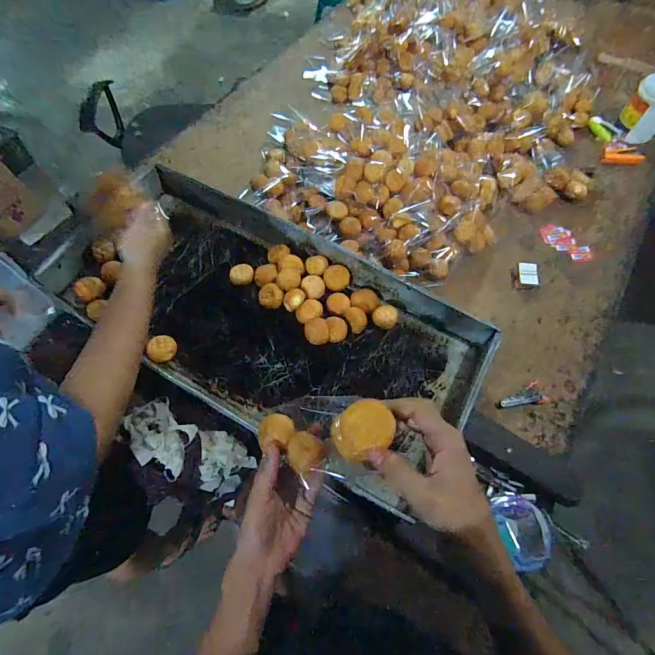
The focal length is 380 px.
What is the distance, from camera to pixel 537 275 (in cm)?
82.8

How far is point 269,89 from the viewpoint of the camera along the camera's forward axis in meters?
1.164

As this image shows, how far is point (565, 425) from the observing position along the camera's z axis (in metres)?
0.707

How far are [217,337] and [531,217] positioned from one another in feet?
2.674

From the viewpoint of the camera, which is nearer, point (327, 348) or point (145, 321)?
point (145, 321)

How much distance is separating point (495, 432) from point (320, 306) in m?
0.400

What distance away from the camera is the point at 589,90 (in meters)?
1.061

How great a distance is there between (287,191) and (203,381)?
51.7cm

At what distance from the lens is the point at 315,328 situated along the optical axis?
0.702 m

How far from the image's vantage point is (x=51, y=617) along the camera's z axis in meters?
1.167

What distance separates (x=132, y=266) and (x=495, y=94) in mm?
1096

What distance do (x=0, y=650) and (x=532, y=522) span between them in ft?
4.939

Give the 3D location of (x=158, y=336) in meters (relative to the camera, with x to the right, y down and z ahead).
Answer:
(-0.318, 0.016, 0.704)

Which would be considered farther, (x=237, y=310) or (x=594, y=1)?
(x=594, y=1)

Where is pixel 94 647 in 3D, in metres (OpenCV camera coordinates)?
(-0.734, 1.009, 1.183)

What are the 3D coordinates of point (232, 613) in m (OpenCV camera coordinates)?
(-0.100, 0.300, 0.394)

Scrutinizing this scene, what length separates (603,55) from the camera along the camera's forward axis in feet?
4.058

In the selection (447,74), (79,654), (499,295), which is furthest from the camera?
(79,654)

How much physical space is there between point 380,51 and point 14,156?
1.995 m

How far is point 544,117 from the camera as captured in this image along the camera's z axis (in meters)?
0.997

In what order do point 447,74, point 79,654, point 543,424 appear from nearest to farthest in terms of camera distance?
point 543,424 → point 447,74 → point 79,654

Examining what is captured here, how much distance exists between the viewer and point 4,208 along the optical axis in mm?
1689
